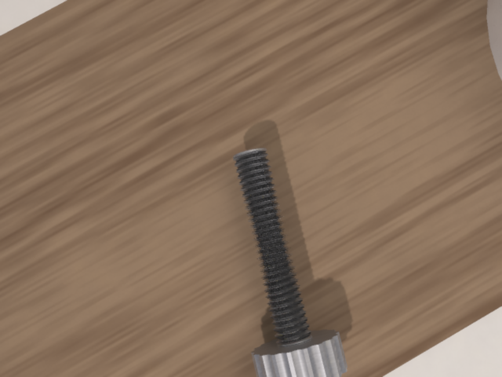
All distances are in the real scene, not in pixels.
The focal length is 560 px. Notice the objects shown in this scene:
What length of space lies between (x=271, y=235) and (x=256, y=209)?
0.50 inches

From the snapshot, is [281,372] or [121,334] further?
[121,334]

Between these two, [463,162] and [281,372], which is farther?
[463,162]

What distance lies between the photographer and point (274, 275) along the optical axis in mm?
237

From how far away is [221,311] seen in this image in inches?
10.23

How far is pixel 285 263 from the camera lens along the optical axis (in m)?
0.239

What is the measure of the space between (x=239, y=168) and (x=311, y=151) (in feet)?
0.140

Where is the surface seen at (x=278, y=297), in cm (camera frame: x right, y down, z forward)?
(1.2, 4.6, 23.6)

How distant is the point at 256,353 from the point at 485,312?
0.110 meters

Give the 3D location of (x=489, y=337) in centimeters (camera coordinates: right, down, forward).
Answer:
(11.1, 6.9, 26.2)

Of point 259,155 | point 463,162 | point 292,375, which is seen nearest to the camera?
point 292,375

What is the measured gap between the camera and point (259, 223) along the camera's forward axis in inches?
9.41

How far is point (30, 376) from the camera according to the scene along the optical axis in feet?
0.842

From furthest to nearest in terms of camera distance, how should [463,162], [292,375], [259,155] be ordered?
[463,162]
[259,155]
[292,375]

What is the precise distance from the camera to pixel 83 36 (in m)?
0.273

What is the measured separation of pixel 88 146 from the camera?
0.267 meters

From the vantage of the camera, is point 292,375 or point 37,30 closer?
point 292,375

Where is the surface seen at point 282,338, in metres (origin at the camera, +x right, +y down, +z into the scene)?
(0.013, 0.063, 0.238)

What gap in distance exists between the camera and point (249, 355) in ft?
0.846

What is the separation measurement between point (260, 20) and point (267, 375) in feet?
0.540

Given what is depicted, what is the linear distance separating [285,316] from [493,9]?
174mm

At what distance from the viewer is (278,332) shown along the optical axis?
0.779 feet
